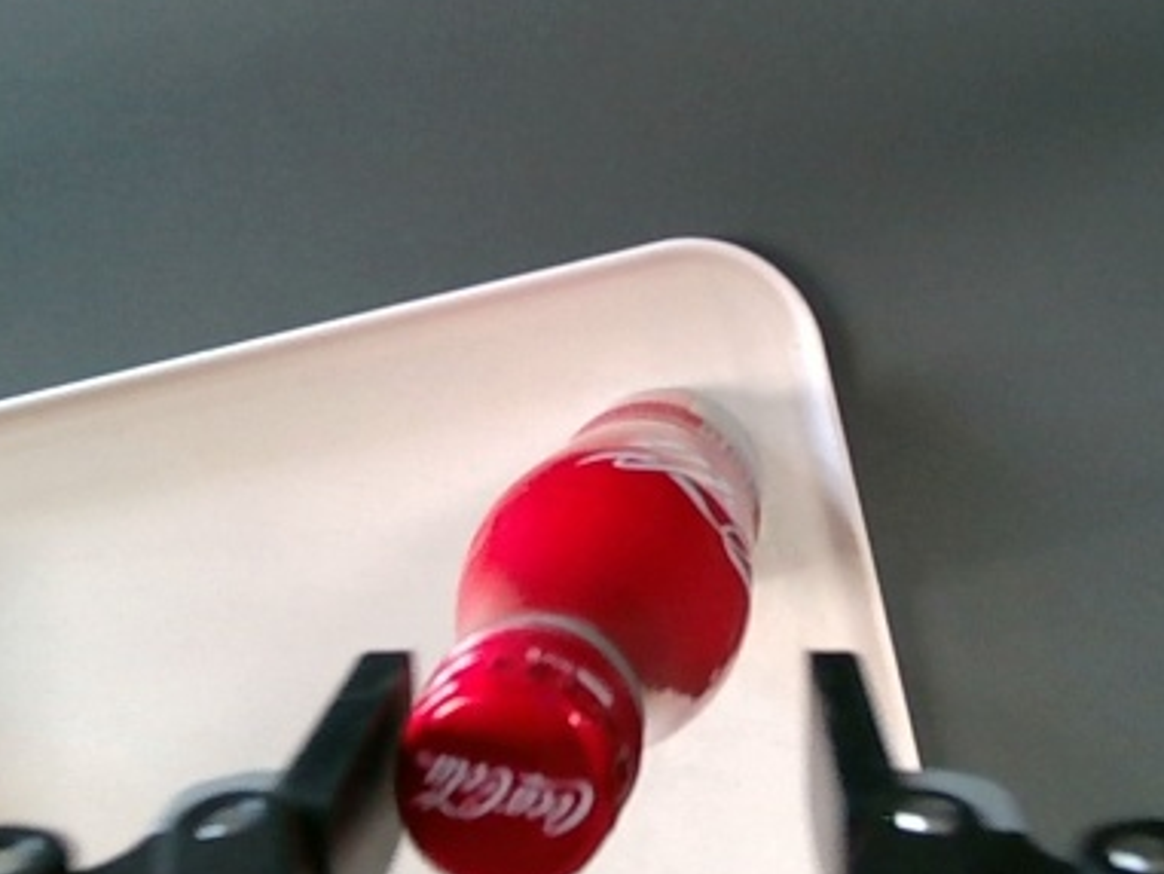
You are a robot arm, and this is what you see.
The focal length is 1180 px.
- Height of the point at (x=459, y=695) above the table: 17.9 cm
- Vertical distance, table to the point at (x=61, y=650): 0.0 cm
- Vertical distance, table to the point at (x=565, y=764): 18.0 cm
